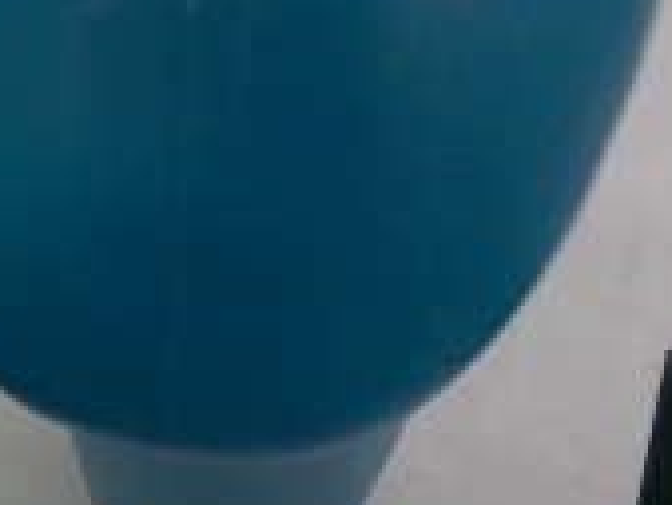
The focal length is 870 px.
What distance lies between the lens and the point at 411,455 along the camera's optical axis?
0.20 m

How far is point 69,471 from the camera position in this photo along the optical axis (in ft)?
0.62

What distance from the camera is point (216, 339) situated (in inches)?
1.85

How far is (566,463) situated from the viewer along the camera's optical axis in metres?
0.20

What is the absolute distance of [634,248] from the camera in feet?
0.75

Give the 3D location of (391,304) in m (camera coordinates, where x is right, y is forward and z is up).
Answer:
(0.003, 0.048, -0.003)

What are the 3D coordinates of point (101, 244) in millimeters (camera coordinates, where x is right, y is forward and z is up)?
(-13, 46, 0)

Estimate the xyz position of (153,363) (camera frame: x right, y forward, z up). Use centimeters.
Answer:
(-1.0, 4.7, -0.6)

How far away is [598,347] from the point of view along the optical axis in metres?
0.22

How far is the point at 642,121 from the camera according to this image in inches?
9.73

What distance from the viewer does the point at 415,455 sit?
199 mm

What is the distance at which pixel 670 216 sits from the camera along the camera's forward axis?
235 mm
